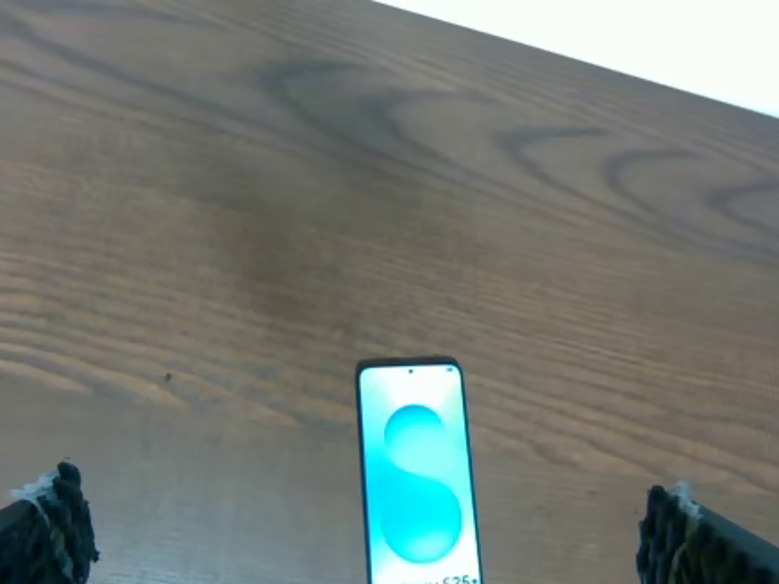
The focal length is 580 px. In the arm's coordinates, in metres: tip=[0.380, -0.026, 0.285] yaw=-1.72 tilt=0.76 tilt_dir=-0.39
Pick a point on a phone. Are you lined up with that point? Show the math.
Phone: pixel (420, 508)
Going straight down, the gripper lands at: (264, 497)
Error right in the picture ≈ 0.101 m
Error up in the picture ≈ -0.005 m
Picture right, in the arm's axes = (cos(yaw), sin(yaw)) = (cos(-1.72), sin(-1.72)) = (-0.149, -0.989)
Picture up, in the arm's axes = (-sin(yaw), cos(yaw)) = (0.989, -0.149)
Move = error right × picture right + error up × picture up = 0.101 × (-0.149, -0.989) + (-0.005) × (0.989, -0.149) = (-0.020, -0.099) m
Goal = tip + move = (0.380, -0.026) + (-0.020, -0.099) = (0.360, -0.125) m
Distance to move = √((-0.020)² + (-0.099)²) = 0.101 m
Lined up (within 0.02 m)? 0.101 ≥ 0.02, so no
